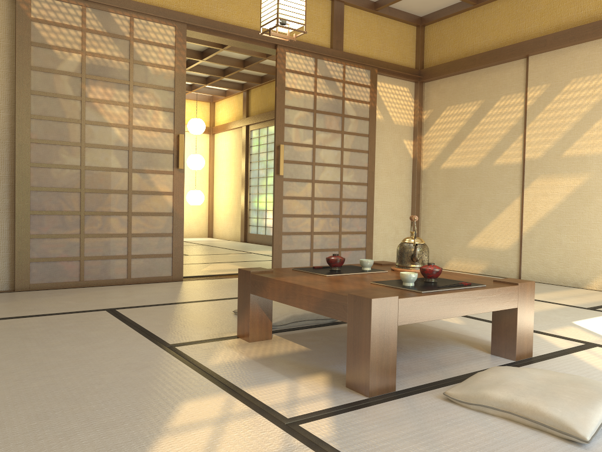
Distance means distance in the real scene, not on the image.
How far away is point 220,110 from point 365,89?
5.77 metres

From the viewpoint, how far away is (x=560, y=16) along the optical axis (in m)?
4.92

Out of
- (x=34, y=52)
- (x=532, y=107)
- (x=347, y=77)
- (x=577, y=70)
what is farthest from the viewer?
(x=347, y=77)

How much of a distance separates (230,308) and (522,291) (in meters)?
1.83

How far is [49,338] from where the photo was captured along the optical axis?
8.37 feet

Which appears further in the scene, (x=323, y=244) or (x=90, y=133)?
(x=323, y=244)

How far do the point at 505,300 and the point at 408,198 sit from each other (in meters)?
4.17

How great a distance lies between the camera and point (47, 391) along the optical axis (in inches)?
72.0

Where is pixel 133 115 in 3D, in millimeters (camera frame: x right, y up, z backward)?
(-1396, 920, -4350)

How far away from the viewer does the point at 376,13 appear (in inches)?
233

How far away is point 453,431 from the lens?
1564 mm

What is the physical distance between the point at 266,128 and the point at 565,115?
5577mm

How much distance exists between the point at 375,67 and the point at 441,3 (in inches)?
40.8

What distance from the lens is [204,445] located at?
4.72ft

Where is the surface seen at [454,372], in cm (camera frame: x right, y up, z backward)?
(63, -60, -215)

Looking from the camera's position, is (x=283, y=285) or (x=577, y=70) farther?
(x=577, y=70)

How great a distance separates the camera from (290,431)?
1539 mm

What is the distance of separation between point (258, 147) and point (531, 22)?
5.47m

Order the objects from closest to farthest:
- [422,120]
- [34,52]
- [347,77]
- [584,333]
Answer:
[584,333]
[34,52]
[347,77]
[422,120]

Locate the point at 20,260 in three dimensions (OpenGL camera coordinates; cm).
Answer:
(-210, -26, -391)

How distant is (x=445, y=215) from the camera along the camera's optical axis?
6.08 meters

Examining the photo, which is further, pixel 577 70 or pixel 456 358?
pixel 577 70

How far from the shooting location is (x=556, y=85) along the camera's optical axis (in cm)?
495
